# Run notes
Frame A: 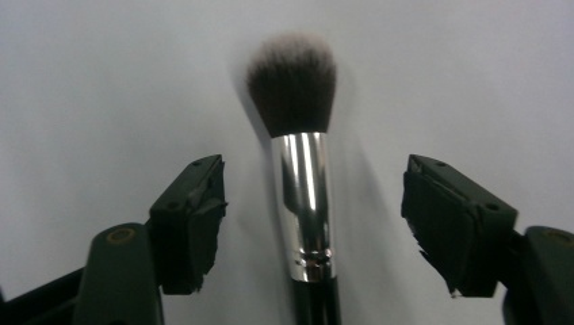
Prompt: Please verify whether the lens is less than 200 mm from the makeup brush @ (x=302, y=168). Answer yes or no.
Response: Yes

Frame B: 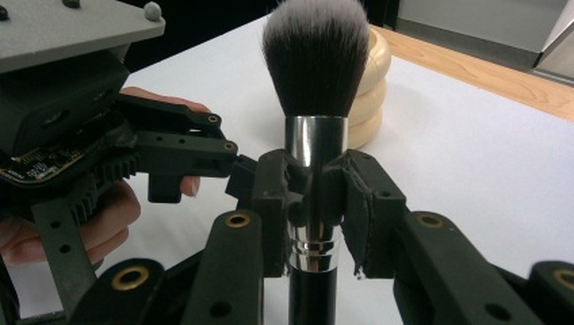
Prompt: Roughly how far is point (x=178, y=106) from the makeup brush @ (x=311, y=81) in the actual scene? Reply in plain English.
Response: About 109 mm apart.

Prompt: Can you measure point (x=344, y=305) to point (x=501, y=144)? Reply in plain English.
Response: Somewhere around 222 mm.

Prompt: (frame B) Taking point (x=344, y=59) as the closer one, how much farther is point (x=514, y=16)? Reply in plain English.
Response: 1332 mm farther.

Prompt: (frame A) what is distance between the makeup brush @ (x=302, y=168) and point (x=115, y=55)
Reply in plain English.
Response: Close to 91 mm.

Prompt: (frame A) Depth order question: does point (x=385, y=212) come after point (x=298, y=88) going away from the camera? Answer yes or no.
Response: Yes

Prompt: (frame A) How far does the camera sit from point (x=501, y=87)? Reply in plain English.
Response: It's 130 mm away.

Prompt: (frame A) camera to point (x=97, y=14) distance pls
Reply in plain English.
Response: Point (x=97, y=14) sits about 120 mm away.

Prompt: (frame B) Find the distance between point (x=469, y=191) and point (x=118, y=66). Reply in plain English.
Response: The distance is about 273 mm.

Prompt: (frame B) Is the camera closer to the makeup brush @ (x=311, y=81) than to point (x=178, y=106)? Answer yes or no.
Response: Yes

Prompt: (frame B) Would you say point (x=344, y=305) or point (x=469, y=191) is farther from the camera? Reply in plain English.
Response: Point (x=469, y=191) is deeper.

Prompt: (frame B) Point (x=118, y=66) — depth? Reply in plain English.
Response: It's about 125 mm away.

